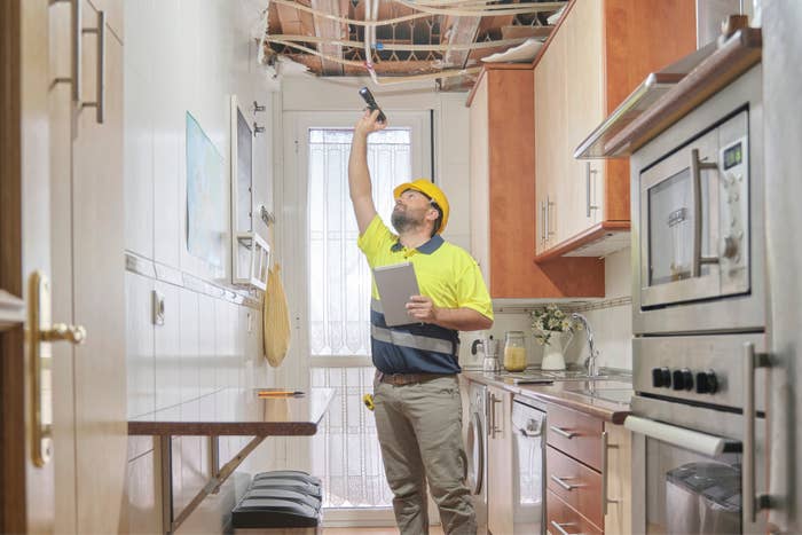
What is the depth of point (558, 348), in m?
4.31
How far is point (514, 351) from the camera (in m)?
4.32
